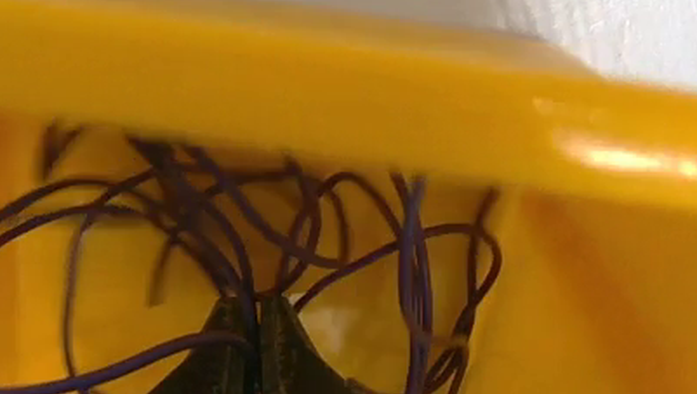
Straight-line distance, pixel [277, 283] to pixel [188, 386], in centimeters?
6.0 centimeters
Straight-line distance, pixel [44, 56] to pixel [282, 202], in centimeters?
8.5 centimeters
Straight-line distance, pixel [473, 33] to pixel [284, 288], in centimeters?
6.1 centimeters
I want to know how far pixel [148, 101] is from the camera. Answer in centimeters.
6.5 centimeters
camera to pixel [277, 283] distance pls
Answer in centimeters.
15.1 centimeters
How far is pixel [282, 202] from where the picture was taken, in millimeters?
145 millimeters
